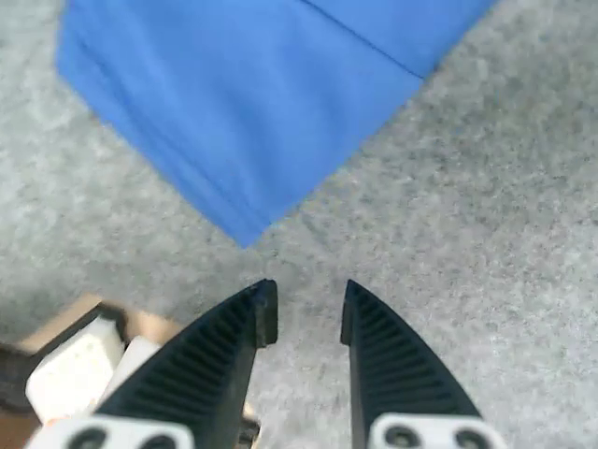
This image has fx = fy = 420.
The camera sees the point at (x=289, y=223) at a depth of 0.207 m.
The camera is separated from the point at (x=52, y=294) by 0.224 m.
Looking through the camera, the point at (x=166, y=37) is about 0.173 m away.
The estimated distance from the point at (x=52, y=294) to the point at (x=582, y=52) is 0.276 m.
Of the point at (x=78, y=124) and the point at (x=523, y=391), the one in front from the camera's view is the point at (x=78, y=124).
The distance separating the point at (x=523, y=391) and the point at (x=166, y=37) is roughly 0.268 m.
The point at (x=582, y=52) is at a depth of 0.174 m.
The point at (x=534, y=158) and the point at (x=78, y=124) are 0.206 m apart.
